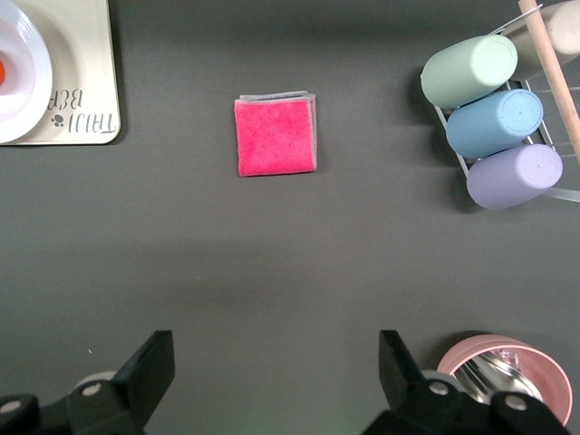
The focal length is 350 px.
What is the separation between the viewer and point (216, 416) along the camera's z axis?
0.659 meters

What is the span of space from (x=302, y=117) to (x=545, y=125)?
36.4 centimetres

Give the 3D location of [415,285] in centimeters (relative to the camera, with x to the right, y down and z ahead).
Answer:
(20.6, 11.3, 58.8)

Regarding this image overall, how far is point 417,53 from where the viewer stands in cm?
51.8

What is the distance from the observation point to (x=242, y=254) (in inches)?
23.40

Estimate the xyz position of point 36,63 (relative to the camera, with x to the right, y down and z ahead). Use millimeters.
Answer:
(-404, -245, 548)

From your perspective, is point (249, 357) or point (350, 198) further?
point (249, 357)

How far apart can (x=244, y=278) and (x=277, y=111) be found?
0.281 metres

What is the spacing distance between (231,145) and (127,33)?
9.17 inches

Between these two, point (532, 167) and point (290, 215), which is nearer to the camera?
point (532, 167)

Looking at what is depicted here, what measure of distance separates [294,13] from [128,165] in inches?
13.94

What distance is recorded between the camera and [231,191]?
57.5 cm

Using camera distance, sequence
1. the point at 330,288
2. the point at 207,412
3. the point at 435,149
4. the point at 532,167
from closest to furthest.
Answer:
the point at 532,167, the point at 435,149, the point at 330,288, the point at 207,412

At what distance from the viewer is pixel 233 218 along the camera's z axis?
584 millimetres

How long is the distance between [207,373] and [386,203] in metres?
0.444

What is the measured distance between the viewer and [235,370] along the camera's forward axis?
25.10 inches

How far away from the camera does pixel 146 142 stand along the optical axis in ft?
1.859

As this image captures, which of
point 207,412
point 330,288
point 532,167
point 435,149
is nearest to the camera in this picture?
point 532,167

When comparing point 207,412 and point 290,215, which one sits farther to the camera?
point 207,412

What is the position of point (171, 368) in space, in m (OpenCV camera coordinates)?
(-0.054, 0.066, 0.155)

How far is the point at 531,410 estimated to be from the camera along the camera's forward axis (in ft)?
0.299

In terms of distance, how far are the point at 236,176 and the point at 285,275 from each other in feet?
0.610

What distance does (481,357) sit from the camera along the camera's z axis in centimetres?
55.1
